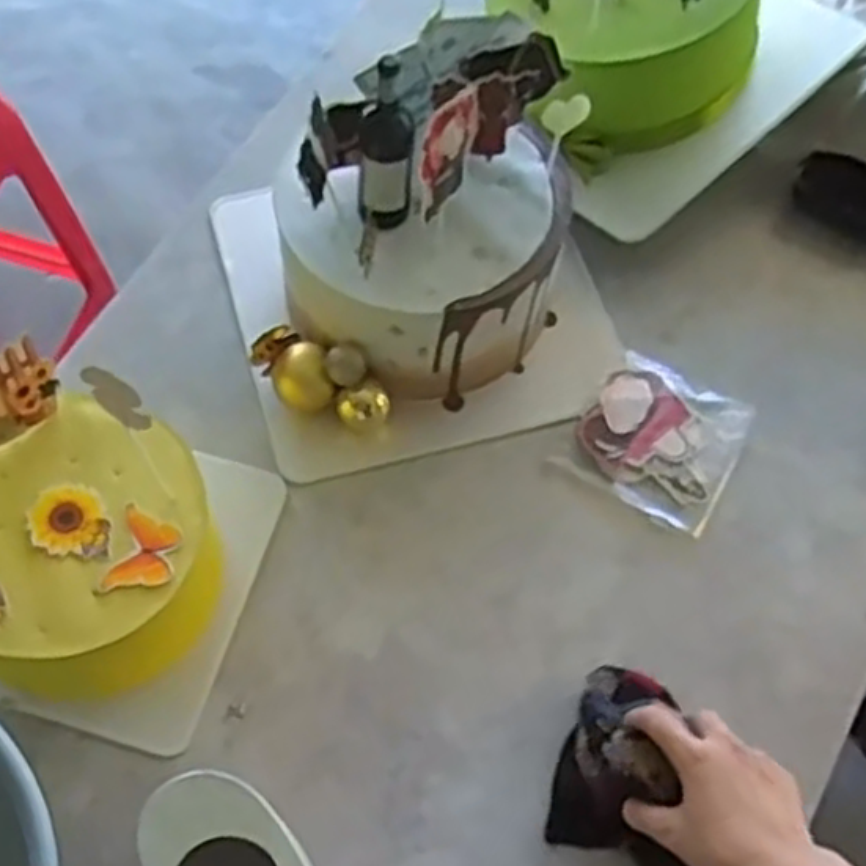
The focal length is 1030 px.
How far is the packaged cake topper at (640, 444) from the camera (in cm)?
71.9
